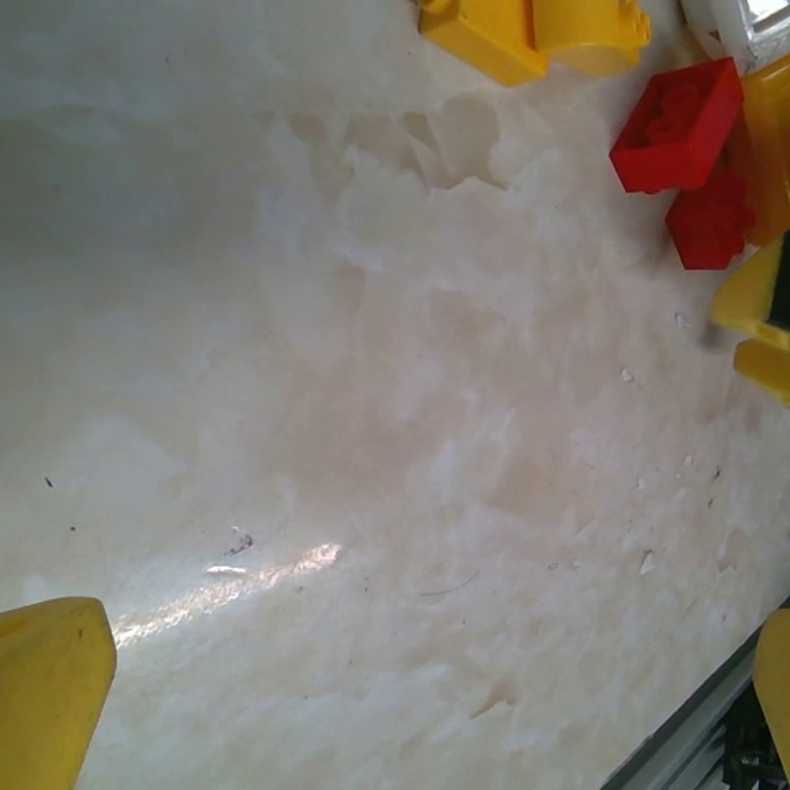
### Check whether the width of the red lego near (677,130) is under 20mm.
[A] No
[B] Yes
[A]

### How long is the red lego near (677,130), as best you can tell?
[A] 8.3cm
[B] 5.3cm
[B]

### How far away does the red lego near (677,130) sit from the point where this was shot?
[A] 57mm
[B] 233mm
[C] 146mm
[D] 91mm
[B]

